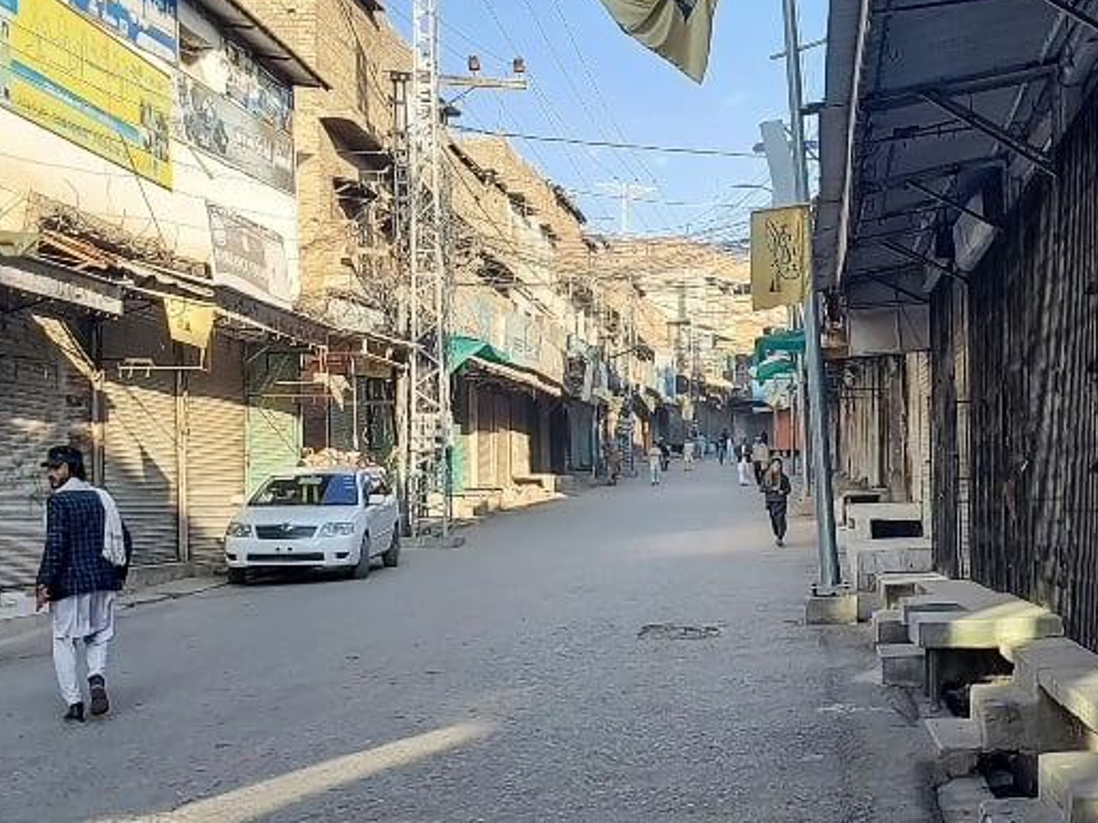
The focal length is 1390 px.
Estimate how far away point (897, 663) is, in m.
9.60
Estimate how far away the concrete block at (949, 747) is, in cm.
687.1
